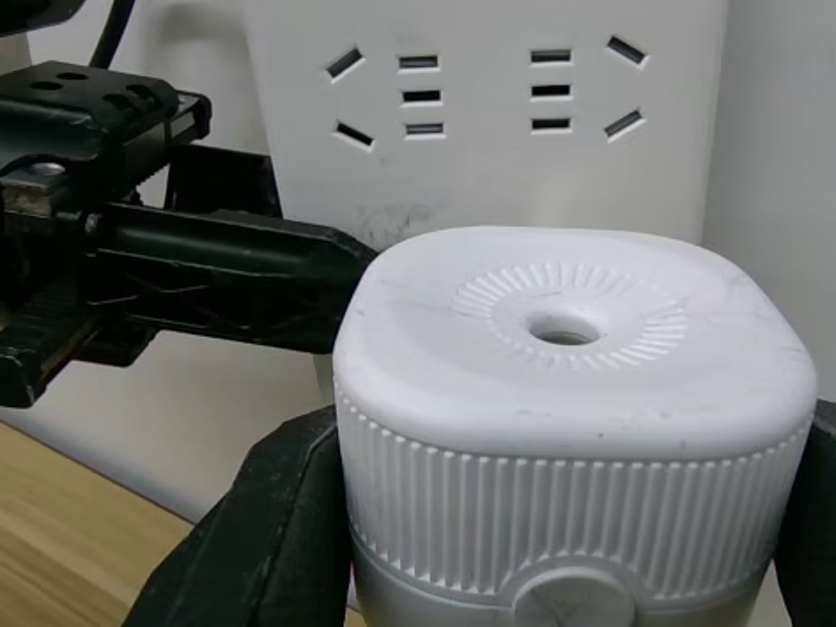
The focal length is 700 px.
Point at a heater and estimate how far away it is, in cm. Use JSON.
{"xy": [572, 436], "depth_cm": 6.6}
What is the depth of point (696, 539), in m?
0.07
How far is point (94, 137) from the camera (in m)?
0.13
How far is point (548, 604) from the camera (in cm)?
7.3
